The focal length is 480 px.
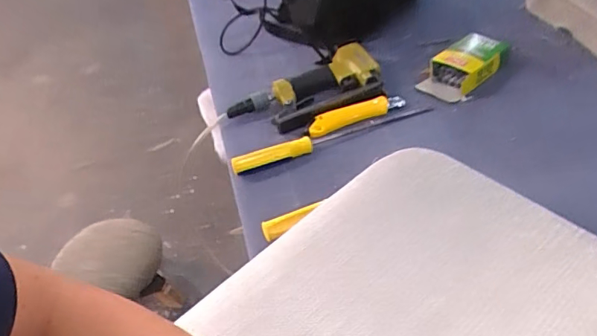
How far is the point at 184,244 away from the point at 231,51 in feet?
3.005

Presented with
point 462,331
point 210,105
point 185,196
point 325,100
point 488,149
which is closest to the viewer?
point 462,331

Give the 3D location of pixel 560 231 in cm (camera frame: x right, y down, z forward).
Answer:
(25.8, 6.3, 47.3)

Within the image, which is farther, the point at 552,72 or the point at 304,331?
the point at 552,72

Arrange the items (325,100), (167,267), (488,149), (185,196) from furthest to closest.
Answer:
(185,196) → (167,267) → (325,100) → (488,149)

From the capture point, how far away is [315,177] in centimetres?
70.3

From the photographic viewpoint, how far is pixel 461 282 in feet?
1.438

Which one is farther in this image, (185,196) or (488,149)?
(185,196)

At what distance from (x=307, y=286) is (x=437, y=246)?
131 millimetres

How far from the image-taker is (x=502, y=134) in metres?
0.697

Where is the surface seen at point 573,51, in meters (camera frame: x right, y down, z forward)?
(0.463, -0.196, 0.808)

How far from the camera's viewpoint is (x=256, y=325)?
1.417 ft

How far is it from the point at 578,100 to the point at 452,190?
348 millimetres

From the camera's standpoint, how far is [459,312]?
41.7 cm

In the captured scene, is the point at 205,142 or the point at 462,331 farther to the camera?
the point at 205,142

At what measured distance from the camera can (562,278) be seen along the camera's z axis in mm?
431

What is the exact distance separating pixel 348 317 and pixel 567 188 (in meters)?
0.404

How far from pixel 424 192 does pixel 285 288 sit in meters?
0.181

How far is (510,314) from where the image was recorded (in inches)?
16.17

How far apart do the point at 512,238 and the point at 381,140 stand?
0.283m

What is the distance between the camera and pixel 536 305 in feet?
1.360

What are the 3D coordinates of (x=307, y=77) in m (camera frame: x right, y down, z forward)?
(0.016, -0.155, 0.820)

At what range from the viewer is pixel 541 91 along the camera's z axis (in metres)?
0.742
